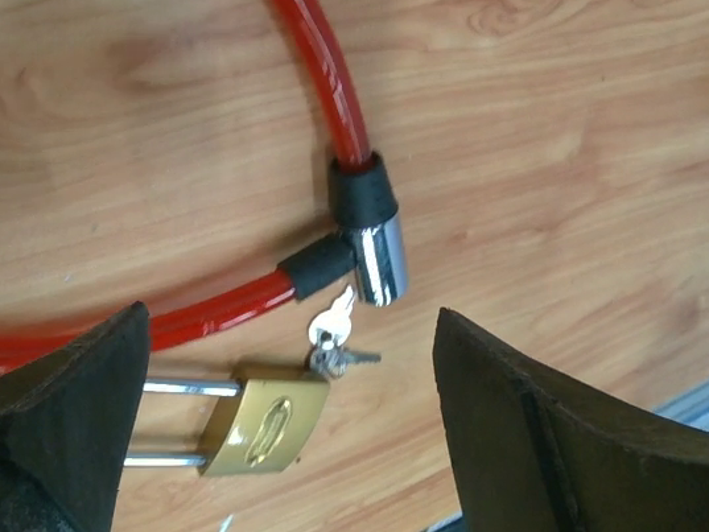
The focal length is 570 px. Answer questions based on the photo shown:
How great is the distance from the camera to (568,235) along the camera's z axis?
321 mm

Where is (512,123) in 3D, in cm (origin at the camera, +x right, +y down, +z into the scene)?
(6.7, -6.2, 25.2)

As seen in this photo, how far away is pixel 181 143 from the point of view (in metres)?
0.177

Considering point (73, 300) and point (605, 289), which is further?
point (605, 289)

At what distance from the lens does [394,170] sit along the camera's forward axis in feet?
0.755

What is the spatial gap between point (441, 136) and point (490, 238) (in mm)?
72

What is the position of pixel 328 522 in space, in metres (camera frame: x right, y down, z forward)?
(-0.017, 0.157, 0.353)

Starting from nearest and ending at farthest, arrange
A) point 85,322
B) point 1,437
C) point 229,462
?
point 1,437, point 85,322, point 229,462

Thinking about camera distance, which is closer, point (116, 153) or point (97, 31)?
point (97, 31)

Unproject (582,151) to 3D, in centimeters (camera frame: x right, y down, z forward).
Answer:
(11.0, -5.6, 28.8)

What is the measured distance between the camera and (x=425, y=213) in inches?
9.96

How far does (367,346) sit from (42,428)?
0.208 m

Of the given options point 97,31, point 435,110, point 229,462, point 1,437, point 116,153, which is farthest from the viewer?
point 229,462

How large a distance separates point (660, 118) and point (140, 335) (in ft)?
0.942

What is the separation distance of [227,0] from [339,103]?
0.046 meters

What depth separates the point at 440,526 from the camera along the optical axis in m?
0.441

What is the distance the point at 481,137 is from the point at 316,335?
0.364 ft

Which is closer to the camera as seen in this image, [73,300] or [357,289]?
[73,300]

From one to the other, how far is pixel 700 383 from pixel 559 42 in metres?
0.450

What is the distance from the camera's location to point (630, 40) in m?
0.263

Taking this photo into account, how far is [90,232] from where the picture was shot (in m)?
0.176

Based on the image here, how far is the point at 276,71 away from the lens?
18.1cm

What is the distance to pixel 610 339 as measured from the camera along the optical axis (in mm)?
419
